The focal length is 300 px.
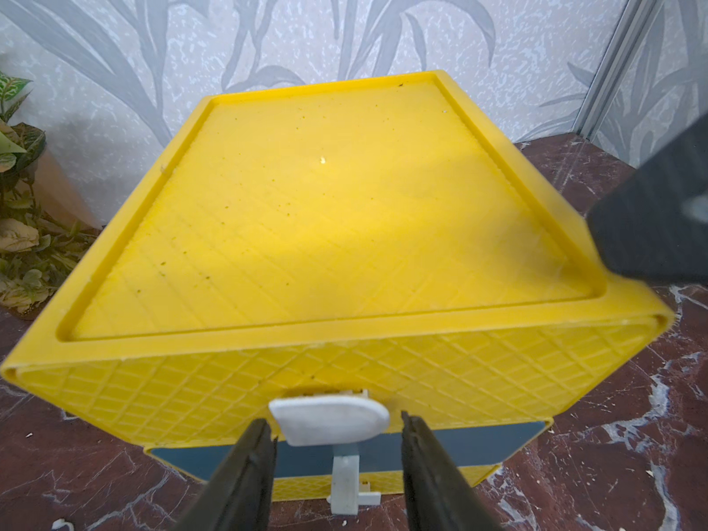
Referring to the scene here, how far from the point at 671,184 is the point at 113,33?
572 millimetres

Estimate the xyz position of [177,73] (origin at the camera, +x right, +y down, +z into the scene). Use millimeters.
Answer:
(-264, -268, 426)

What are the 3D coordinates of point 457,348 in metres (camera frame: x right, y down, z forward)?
(0.029, 0.022, 0.086)

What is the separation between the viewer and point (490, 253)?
0.103 m

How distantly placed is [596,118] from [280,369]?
0.816 metres

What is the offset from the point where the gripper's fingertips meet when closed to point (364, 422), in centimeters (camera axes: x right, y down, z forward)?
(0.9, -0.2, 0.2)

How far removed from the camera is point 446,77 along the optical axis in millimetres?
210

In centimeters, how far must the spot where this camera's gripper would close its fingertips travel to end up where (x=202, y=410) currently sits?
4.6

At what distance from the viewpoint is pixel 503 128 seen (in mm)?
633

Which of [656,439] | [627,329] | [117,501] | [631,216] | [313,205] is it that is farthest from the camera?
[656,439]

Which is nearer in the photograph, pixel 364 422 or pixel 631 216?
pixel 631 216

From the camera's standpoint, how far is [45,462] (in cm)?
26.1

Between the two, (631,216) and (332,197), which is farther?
(332,197)

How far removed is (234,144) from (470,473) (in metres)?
0.212

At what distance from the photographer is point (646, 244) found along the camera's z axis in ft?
0.206

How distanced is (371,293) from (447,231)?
0.039m

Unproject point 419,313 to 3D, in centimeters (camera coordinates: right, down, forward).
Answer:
(1.9, 1.3, 8.7)

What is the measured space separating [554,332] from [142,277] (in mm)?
131

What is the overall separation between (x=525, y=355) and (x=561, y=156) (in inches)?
24.44

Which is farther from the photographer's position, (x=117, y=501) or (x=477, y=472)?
(x=117, y=501)

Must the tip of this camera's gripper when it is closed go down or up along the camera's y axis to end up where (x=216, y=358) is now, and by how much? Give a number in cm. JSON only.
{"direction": "up", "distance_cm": 2.6}

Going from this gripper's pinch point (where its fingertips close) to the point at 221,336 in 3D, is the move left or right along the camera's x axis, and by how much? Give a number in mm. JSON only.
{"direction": "left", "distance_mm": 31}

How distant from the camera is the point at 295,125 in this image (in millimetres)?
180

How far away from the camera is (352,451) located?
0.137m

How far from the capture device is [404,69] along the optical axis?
0.511m

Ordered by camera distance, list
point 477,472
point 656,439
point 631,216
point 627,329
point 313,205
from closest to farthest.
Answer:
point 631,216, point 627,329, point 313,205, point 477,472, point 656,439

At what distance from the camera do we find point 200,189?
13.8cm
